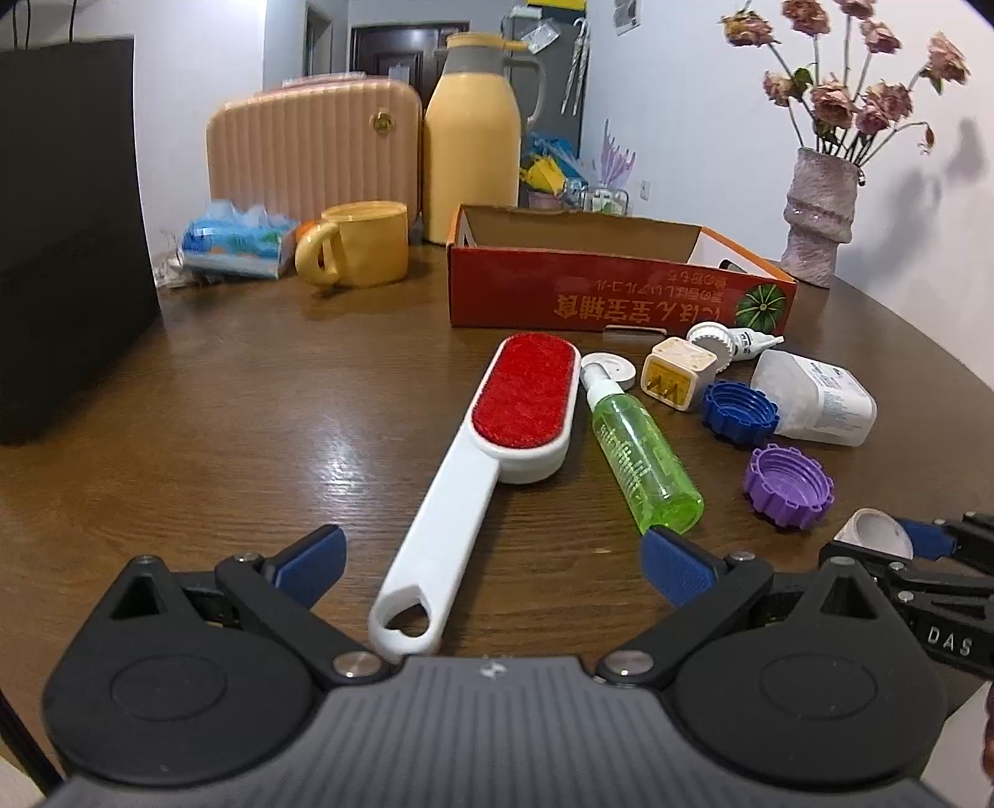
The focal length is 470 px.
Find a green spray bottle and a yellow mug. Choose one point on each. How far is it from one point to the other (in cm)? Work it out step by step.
Green spray bottle: at (660, 495), depth ≈ 19.2 cm
Yellow mug: at (360, 237), depth ≈ 43.6 cm
Gap in the image plane ≈ 30.1 cm
Depth gap = 43.6 - 19.2 = 24.4 cm
Total distance = √(gap in the image plane² + depth gap²) = √(30.1² + 24.4²) = 38.7 cm
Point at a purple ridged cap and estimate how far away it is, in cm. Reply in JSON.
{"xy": [788, 503], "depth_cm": 19.8}
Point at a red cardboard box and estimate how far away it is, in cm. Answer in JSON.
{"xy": [567, 270], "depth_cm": 35.5}
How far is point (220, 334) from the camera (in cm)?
37.2
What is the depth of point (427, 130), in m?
0.545
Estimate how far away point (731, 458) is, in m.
0.259
